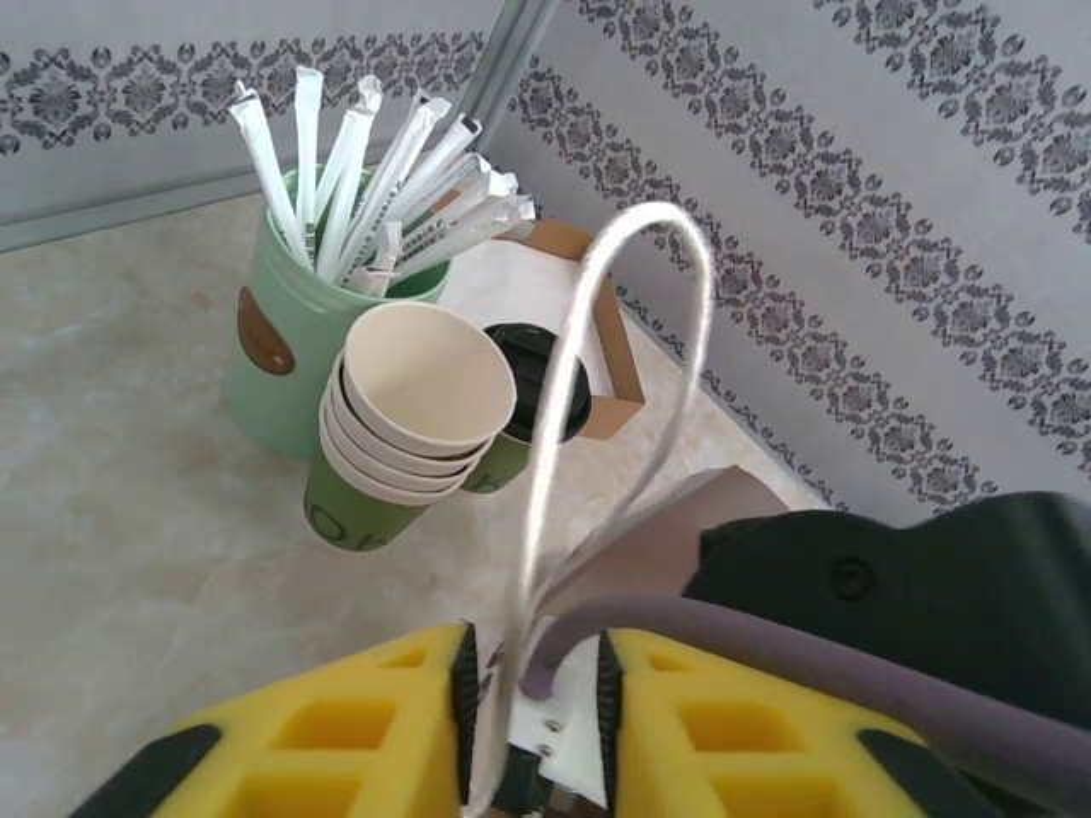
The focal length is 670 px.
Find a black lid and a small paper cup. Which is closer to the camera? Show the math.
Black lid: pixel (524, 345), depth ≈ 42.6 cm
Small paper cup: pixel (430, 382), depth ≈ 35.2 cm
Compare the depths: 35.2 < 42.6
Closer: small paper cup
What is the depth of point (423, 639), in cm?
8.5
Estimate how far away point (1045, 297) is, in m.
0.57
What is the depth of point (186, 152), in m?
0.54
